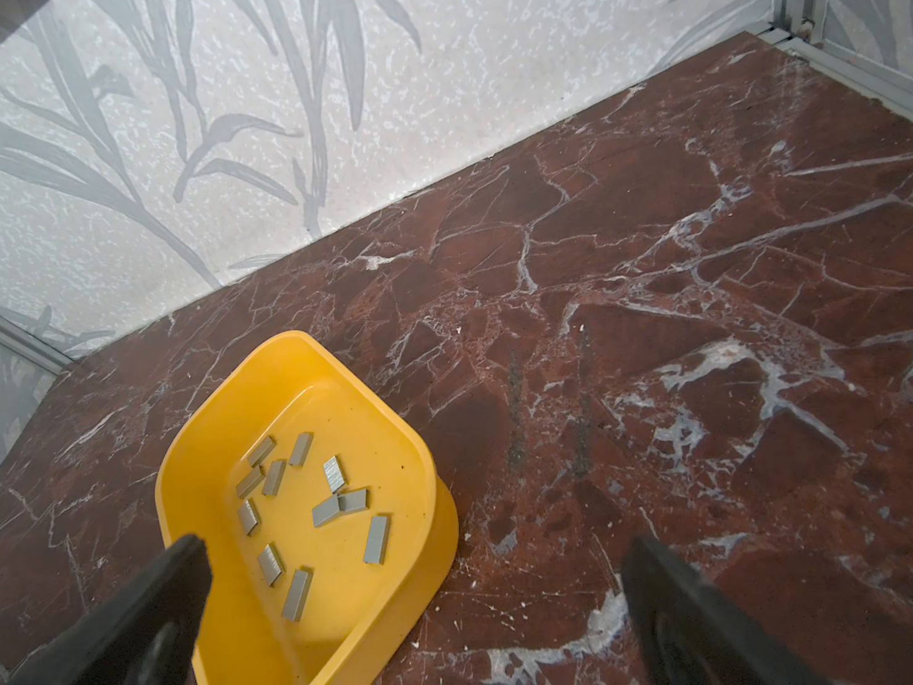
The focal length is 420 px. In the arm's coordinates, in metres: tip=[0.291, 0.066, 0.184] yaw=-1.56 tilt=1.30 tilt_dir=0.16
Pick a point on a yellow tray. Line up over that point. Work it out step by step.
Yellow tray: at (291, 392)
Going straight down, the gripper lands at: (579, 667)
Gap right in the image ≈ -0.209 m
Gap up in the image ≈ 0.209 m
Image right, in the arm's axes = (cos(yaw), sin(yaw)) = (cos(-1.56), sin(-1.56)) = (0.011, -1.000)
Image up, in the arm's axes = (-sin(yaw), cos(yaw)) = (1.000, 0.011)
Move = gap right · image right + gap up · image up = -0.209 · (0.011, -1.000) + 0.209 · (1.000, 0.011) = (0.207, 0.211) m
Target = tip + move = (0.291, 0.066) + (0.207, 0.211) = (0.498, 0.277) m
Length of the move = √(0.207² + 0.211²) = 0.296 m
Lined up already (within 0.02 m)? 0.296 ≥ 0.02, so no
